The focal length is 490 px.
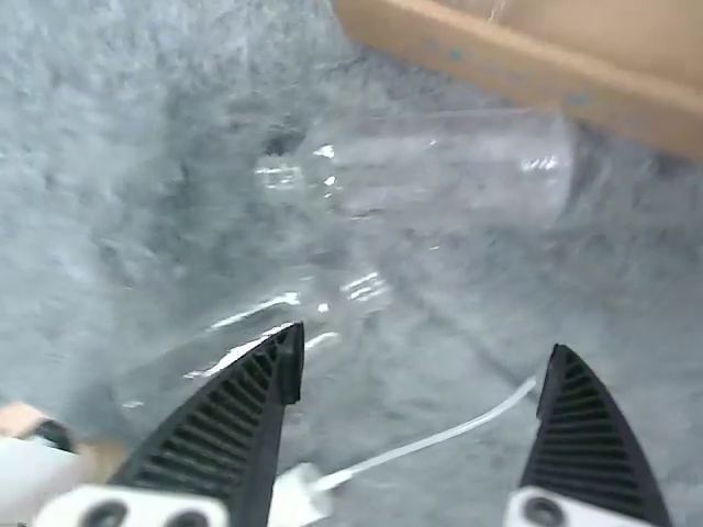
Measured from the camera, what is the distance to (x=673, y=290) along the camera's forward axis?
196 mm

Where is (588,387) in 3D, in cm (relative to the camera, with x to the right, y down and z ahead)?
(4.9, 2.6, 10.8)

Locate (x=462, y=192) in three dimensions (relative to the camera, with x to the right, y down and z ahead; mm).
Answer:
(42, -29, 203)

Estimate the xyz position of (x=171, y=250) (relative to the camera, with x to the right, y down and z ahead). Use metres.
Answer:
(-0.088, -0.006, 0.230)

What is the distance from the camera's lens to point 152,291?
232mm

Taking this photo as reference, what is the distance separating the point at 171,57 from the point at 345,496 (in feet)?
0.723

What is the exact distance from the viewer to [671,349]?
199 millimetres

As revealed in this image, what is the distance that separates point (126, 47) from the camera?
24.0 cm

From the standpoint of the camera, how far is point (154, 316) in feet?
0.759

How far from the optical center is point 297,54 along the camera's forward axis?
8.76 inches

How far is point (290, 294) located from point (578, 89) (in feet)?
0.449

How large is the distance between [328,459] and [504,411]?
80mm

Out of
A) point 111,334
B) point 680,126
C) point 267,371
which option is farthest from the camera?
point 111,334

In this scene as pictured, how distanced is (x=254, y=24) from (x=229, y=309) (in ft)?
0.429

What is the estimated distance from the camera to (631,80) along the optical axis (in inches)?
6.19

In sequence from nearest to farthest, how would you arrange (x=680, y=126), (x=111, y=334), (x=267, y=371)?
(x=267, y=371) < (x=680, y=126) < (x=111, y=334)

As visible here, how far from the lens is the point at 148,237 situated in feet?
0.770

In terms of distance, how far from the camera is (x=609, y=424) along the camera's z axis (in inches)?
3.79

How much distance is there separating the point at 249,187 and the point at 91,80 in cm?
10.0

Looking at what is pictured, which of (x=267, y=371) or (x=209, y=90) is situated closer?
(x=267, y=371)

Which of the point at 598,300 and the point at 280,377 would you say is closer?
the point at 280,377

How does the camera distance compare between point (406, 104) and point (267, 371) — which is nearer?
point (267, 371)

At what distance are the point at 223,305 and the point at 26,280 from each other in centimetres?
10.5
